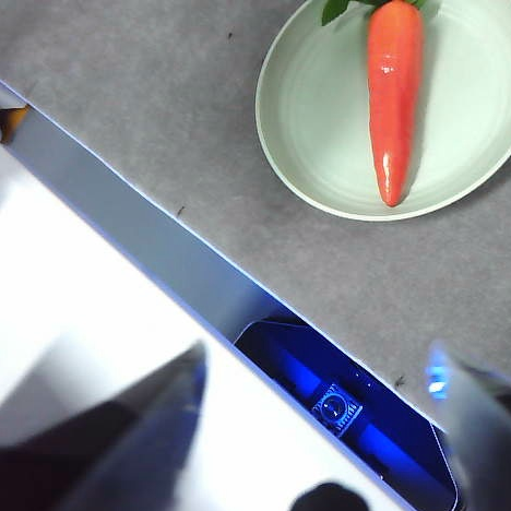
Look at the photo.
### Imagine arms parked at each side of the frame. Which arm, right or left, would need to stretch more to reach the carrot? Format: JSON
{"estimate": "left"}

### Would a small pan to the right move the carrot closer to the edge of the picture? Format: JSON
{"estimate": "no"}

